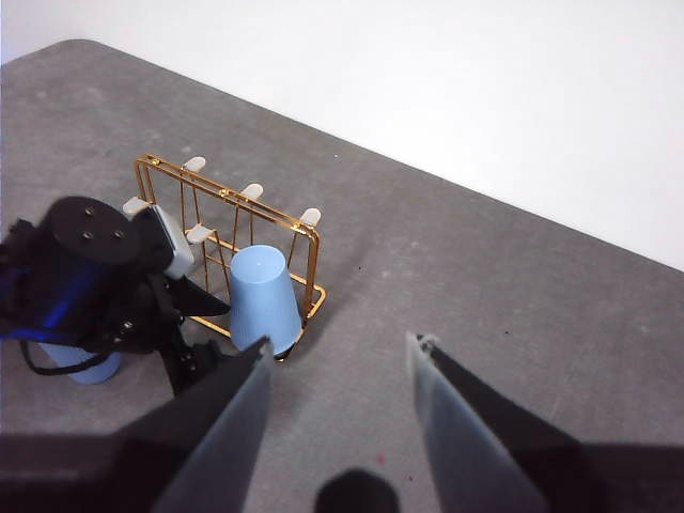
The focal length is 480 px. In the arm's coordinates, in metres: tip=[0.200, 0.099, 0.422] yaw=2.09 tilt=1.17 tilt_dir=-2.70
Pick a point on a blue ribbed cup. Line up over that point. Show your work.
Blue ribbed cup: pixel (262, 293)
Where the gripper would land: below the image
Offset right in the image ≈ -0.038 m
Offset up in the image ≈ 0.240 m
Image right, in the arm's axes = (cos(yaw), sin(yaw)) = (cos(2.09), sin(2.09)) = (-0.496, 0.868)
Image up, in the arm's axes = (-sin(yaw), cos(yaw)) = (-0.868, -0.496)
Move = offset right * image right + offset up * image up = -0.038 * (-0.496, 0.868) + 0.240 * (-0.868, -0.496) = (-0.189, -0.152) m
Target = tip + move = (0.200, 0.099) + (-0.189, -0.152) = (0.011, -0.053) m
Distance to move = sqrt((-0.189)^2 + (-0.152)^2) = 0.243 m
Lined up before the move (within 0.02 m)? 0.243 >= 0.02, so no
